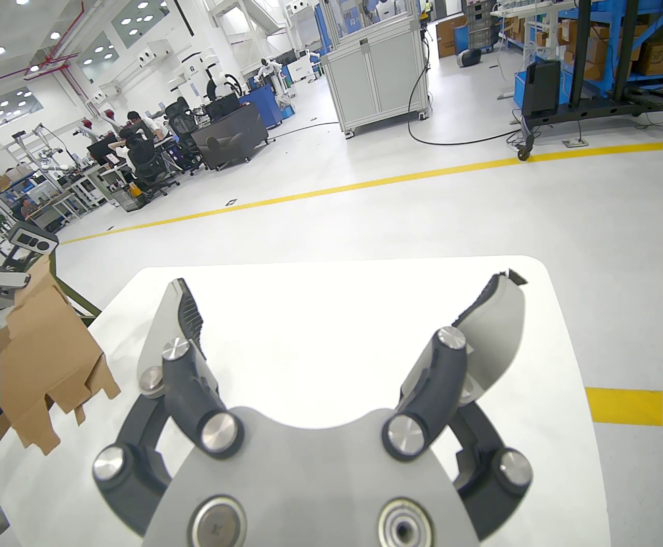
Is distance camera to the point at (77, 65) smaller than 1000cm?
yep
Estimate the real-world distance between the point at (230, 8) and the point at (310, 246). Answer in a sentence.
They're about 651cm apart.
What depth would a depth sensor at the camera report for the point at (370, 283)? Answer in a sentence.
I'd say 42cm.
Of the point at (123, 237) and the point at (67, 131), is the latter farther from the camera?
yep
